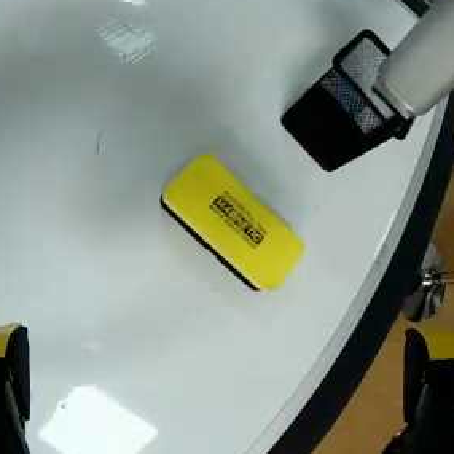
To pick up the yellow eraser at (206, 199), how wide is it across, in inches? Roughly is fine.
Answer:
Around 2 in across.
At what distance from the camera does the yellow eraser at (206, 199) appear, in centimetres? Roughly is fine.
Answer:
About 24 cm from the camera.
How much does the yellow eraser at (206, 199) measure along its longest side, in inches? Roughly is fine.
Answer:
Maybe 4 in.
